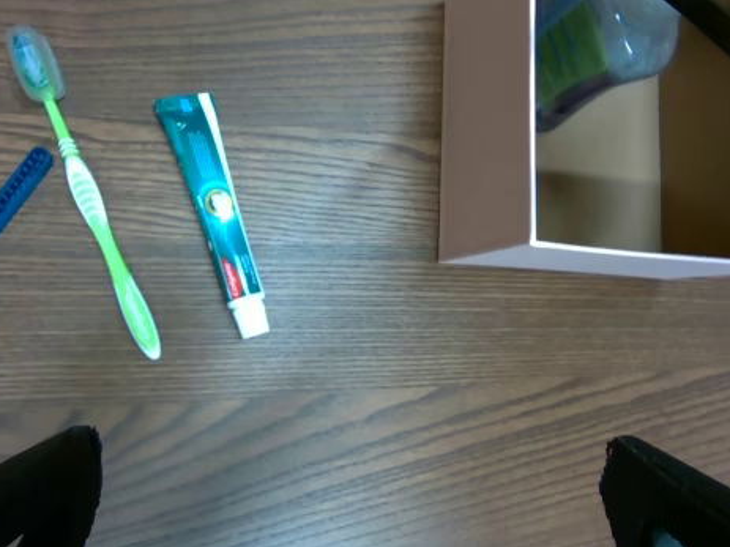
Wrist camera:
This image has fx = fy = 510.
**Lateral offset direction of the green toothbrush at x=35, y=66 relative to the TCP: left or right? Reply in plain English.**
For the green toothbrush, it's left.

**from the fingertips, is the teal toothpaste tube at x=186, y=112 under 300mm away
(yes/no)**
Yes

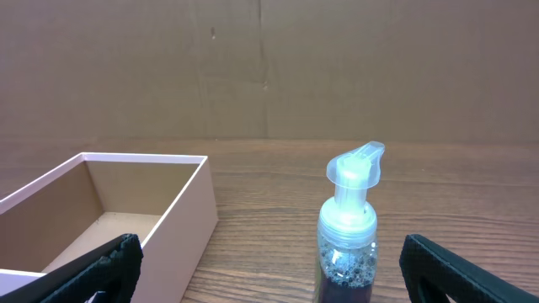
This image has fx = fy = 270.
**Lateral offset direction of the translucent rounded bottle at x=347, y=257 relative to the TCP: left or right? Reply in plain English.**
For the translucent rounded bottle, it's right.

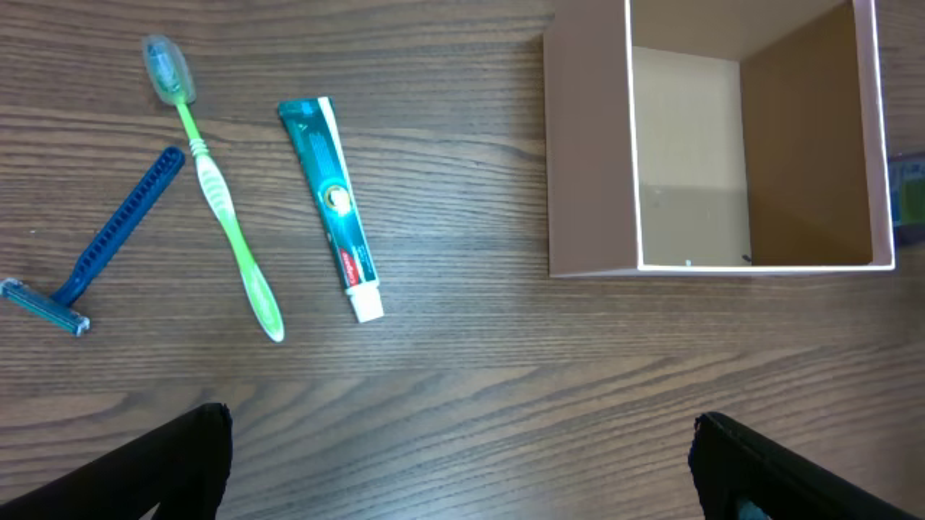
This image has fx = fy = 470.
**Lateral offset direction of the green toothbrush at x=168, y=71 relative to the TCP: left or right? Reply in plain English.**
For the green toothbrush, it's left.

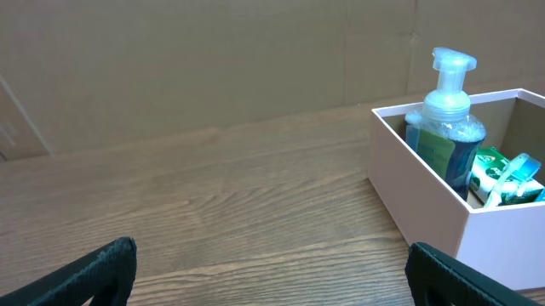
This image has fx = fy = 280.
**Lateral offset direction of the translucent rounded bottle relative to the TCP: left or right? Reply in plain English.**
For the translucent rounded bottle, it's right.

